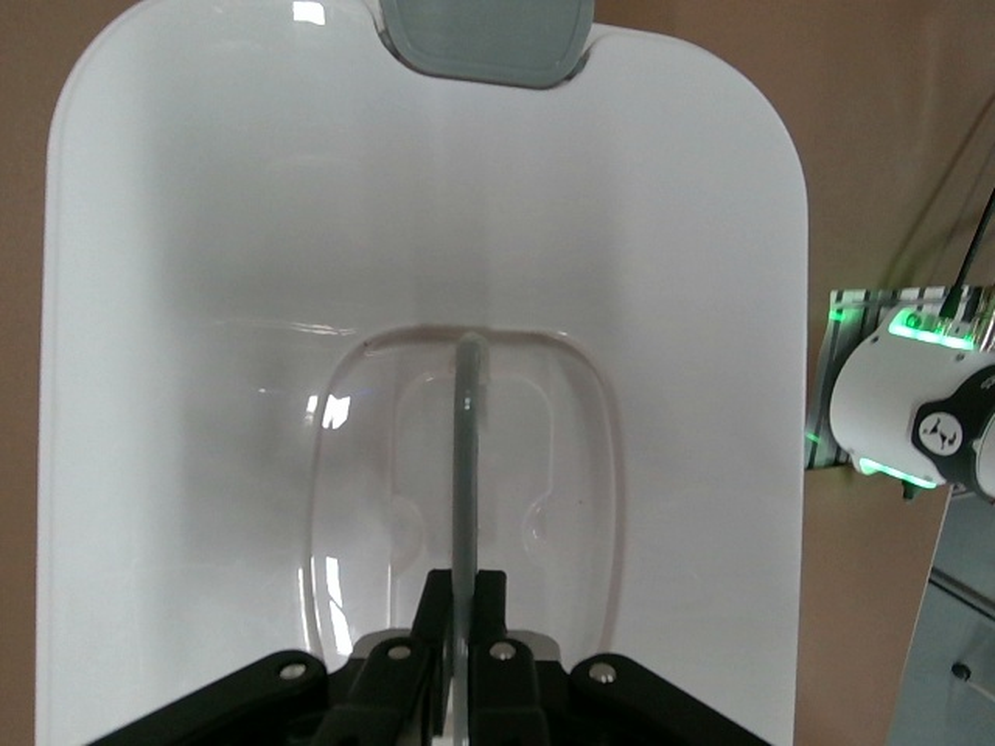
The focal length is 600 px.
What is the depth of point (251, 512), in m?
0.197
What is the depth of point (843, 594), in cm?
72.1
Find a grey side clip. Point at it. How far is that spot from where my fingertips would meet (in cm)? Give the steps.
Where the fingertips would meet: at (464, 607), depth ≈ 16.4 cm
Grey side clip: at (509, 42), depth ≈ 19.3 cm
Forward = object depth - fingertip depth = 19.3 - 16.4 = 2.9 cm
Right of the fingertips ≈ 1.3 cm
Down from the fingertips ≈ -17.1 cm
Total distance = √(forward² + right² + down²) = √(2.9² + 1.3² + (-17.1)²) = 17.4 cm
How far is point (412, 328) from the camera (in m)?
0.207
